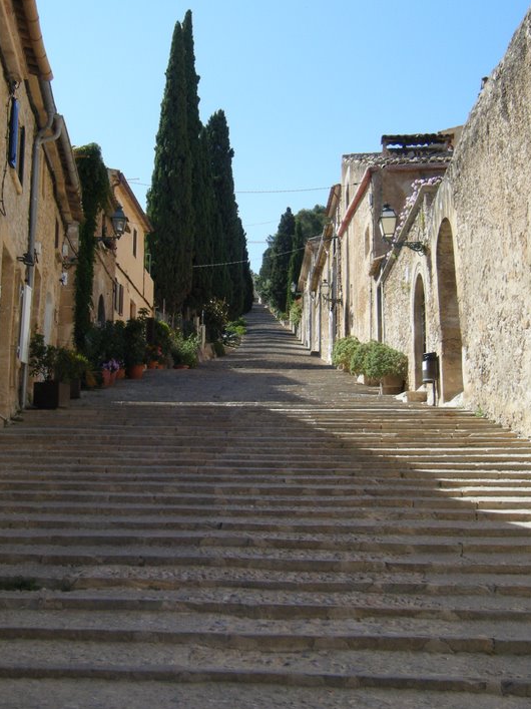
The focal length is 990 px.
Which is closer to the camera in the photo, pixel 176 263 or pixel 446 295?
pixel 446 295

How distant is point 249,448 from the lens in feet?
35.1

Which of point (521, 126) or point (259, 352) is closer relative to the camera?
point (521, 126)

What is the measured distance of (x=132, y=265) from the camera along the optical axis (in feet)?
98.8

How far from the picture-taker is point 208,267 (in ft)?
117

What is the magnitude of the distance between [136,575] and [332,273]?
100.0ft

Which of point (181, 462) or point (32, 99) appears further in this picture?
point (32, 99)

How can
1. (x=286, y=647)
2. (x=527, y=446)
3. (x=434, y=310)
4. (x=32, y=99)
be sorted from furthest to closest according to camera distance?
(x=434, y=310) → (x=32, y=99) → (x=527, y=446) → (x=286, y=647)

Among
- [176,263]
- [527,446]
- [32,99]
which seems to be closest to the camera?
[527,446]

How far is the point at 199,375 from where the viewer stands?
2284cm

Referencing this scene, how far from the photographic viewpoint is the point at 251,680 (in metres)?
5.23

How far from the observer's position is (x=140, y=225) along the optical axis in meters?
31.4

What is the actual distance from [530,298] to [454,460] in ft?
7.80

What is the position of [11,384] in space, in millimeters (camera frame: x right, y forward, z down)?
(-3255, 12538, 386)

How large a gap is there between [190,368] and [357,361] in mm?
6483

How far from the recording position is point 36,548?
721 centimetres

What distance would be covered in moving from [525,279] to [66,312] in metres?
10.5

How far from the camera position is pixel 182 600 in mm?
6237

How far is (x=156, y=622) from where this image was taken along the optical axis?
596cm

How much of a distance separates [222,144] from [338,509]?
40937 mm

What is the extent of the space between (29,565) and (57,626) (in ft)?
4.03

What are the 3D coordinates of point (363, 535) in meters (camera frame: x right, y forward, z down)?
(0.77, 7.87, 1.41)

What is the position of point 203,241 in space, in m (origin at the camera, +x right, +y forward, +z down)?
(-2.19, 34.78, -4.02)
